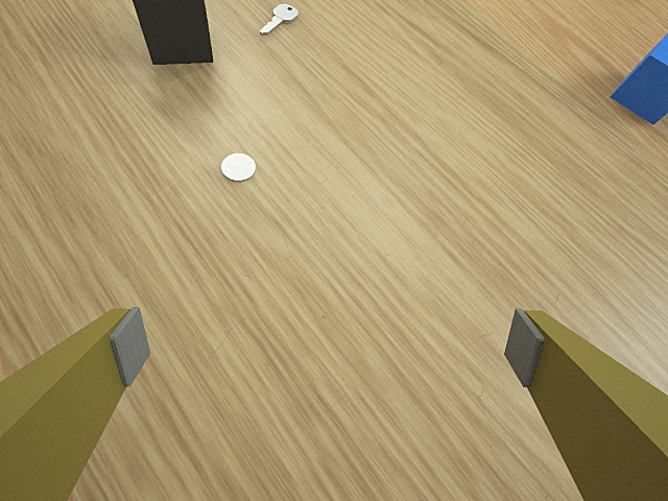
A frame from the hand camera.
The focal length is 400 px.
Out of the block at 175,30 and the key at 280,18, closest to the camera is the block.
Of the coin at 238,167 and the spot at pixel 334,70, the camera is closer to the coin at 238,167.
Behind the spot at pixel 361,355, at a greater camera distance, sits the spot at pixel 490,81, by 111 mm.
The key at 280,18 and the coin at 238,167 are 150 mm apart.
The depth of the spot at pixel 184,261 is 222 mm.
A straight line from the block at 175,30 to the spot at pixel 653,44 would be 427 mm long.
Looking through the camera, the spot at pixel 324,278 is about 229 mm away.
